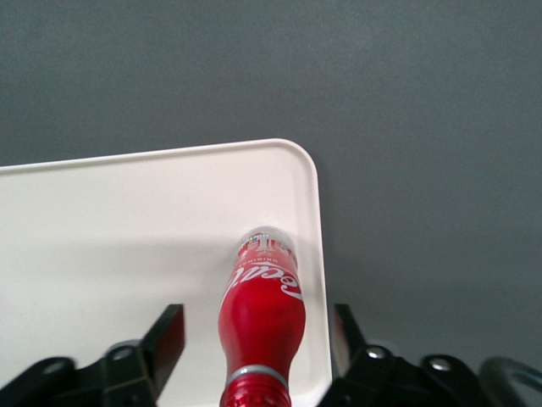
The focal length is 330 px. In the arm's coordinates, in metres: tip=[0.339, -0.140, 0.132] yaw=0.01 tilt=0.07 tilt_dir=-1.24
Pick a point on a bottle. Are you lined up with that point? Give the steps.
Bottle: pixel (262, 309)
Spot straight below the gripper: (254, 316)
Error right in the image: about 0.004 m
Error up in the image: about 0.005 m
Image right, in the arm's axes = (cos(yaw), sin(yaw)) = (cos(0.01), sin(0.01)) = (1.000, 0.010)
Image up, in the arm's axes = (-sin(yaw), cos(yaw)) = (-0.010, 1.000)
Move = error right * image right + error up * image up = 0.004 * (1.000, 0.010) + 0.005 * (-0.010, 1.000) = (0.004, 0.005) m
New position = tip + move = (0.339, -0.140) + (0.004, 0.005) = (0.343, -0.135) m
Length of the move = sqrt(0.004^2 + 0.005^2) = 0.006 m
Lined up (within 0.02 m)? 0.006 < 0.02, so yes
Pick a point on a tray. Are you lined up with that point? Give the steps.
Tray: pixel (110, 239)
Spot straight below the gripper: (254, 316)
Error right in the image: about -0.132 m
Error up in the image: about -0.001 m
Image right, in the arm's axes = (cos(yaw), sin(yaw)) = (cos(0.01), sin(0.01)) = (1.000, 0.010)
Image up, in the arm's axes = (-sin(yaw), cos(yaw)) = (-0.010, 1.000)
Move = error right * image right + error up * image up = -0.132 * (1.000, 0.010) + (-0.001) * (-0.010, 1.000) = (-0.132, -0.002) m
New position = tip + move = (0.339, -0.140) + (-0.132, -0.002) = (0.207, -0.142) m
Length of the move = sqrt((-0.132)^2 + (-0.002)^2) = 0.132 m
Lined up (within 0.02 m)? 0.132 >= 0.02, so no
